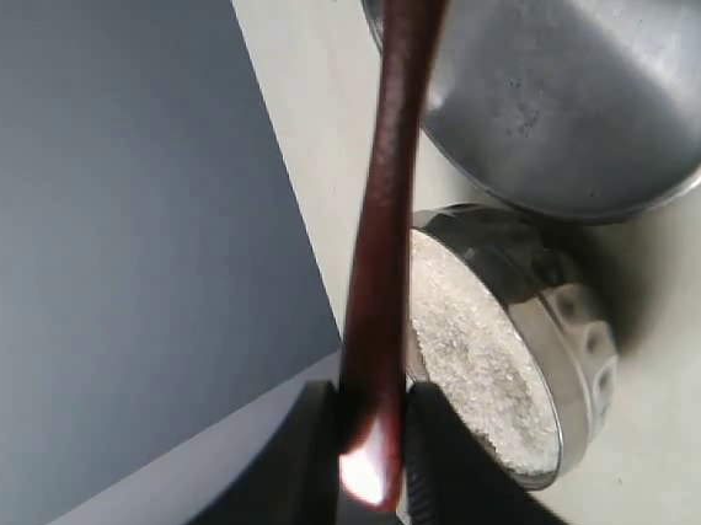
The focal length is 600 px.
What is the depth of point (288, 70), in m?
0.477
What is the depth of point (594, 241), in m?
0.263
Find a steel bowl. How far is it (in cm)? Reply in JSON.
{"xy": [534, 279], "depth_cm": 23.4}
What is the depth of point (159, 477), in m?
1.055
